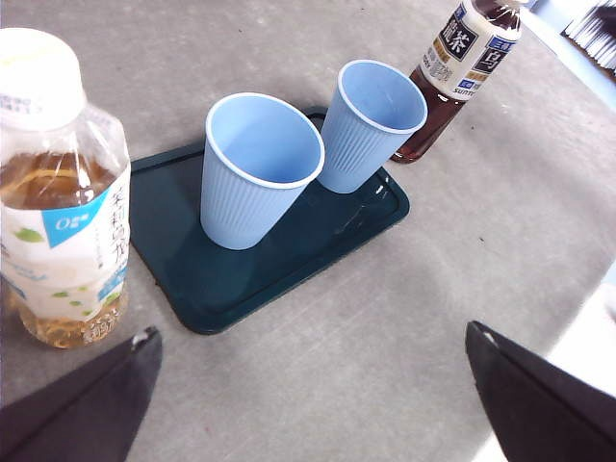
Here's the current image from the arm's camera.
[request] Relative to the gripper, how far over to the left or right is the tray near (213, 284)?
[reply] left by 82 millimetres
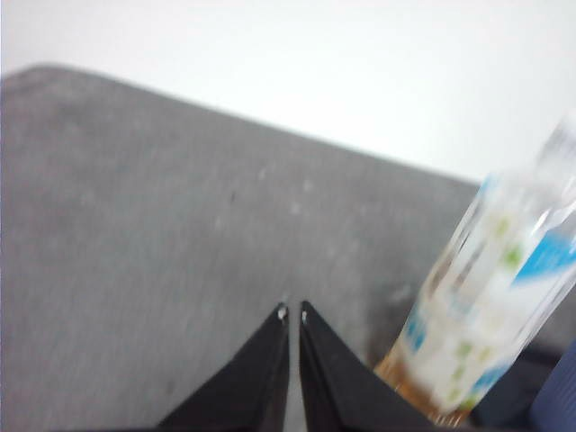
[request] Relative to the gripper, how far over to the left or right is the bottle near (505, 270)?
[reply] right by 103 millimetres
